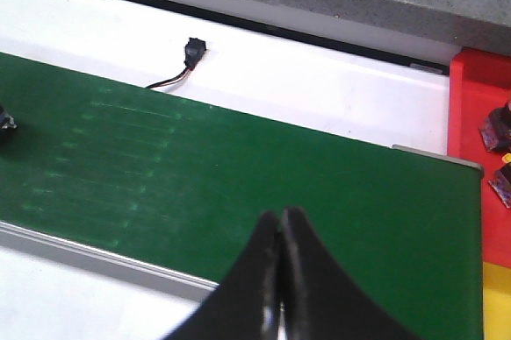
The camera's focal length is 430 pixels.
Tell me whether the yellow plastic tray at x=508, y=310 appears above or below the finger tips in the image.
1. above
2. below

2. below

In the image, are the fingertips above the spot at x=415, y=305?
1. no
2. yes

2. yes

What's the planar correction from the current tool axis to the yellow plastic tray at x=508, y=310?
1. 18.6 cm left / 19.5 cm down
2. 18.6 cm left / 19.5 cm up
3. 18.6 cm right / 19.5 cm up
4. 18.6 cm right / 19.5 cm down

4. 18.6 cm right / 19.5 cm down

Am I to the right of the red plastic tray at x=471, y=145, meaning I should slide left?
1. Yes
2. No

2. No

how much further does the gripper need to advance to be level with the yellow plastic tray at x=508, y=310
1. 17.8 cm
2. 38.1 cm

1. 17.8 cm

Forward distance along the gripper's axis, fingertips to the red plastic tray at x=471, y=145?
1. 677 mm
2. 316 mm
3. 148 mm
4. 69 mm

2. 316 mm

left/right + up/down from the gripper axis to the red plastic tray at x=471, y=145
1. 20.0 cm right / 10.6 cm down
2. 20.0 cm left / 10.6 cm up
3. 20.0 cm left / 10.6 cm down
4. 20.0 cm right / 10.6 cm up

1. 20.0 cm right / 10.6 cm down

